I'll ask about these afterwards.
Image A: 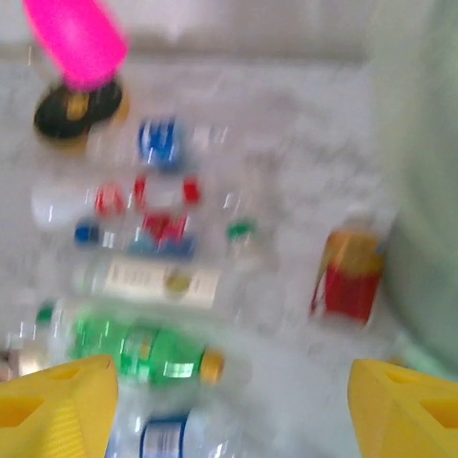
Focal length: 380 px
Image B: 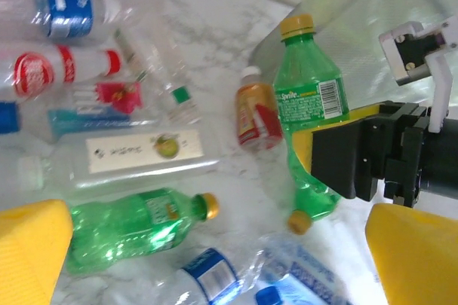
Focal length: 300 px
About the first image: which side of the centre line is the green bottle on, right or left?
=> left
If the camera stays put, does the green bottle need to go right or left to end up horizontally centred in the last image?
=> right
